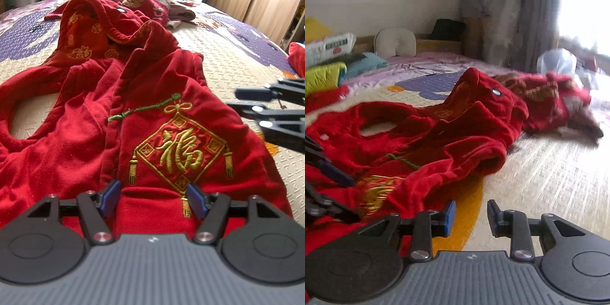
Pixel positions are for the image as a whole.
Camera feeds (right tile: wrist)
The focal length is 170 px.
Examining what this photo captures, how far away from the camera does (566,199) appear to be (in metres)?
0.22

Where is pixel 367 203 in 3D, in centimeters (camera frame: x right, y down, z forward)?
(-9.6, 5.2, 16.3)

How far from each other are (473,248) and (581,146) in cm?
37.1

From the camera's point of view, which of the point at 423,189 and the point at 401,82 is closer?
the point at 423,189

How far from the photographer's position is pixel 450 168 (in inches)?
7.38

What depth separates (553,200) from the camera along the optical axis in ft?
0.72

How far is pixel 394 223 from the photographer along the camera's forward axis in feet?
0.25

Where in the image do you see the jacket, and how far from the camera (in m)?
(432, 140), 0.255 m

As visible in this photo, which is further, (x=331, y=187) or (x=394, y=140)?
(x=394, y=140)

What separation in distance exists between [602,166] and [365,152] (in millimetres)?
474

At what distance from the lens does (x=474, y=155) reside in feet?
0.64

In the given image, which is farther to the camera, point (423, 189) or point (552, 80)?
point (552, 80)

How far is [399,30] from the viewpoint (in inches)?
43.25

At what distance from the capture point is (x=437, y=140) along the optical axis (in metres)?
0.25

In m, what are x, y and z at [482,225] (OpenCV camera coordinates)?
(0.028, 0.084, 0.188)

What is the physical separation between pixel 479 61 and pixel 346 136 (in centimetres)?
141.2

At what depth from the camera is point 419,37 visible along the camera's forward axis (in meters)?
1.39

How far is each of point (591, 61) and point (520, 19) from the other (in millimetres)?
813
